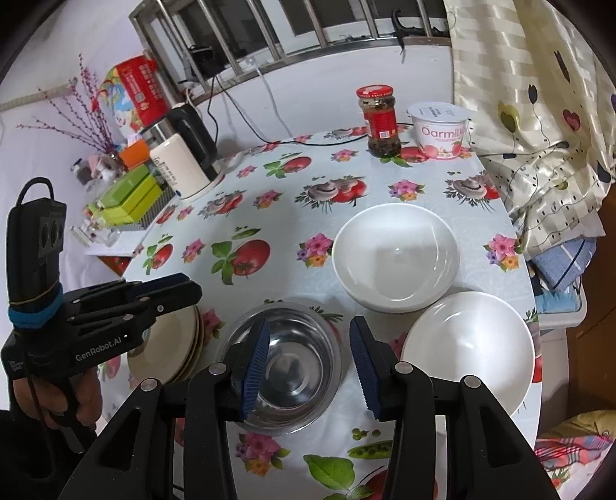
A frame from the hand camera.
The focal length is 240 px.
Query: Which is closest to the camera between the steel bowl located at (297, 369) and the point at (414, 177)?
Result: the steel bowl located at (297, 369)
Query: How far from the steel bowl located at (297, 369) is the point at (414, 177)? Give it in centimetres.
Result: 33.5 centimetres
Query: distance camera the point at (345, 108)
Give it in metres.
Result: 0.572 metres
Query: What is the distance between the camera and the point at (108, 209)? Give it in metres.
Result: 0.590 metres
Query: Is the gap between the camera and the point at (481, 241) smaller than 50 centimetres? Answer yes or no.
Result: yes
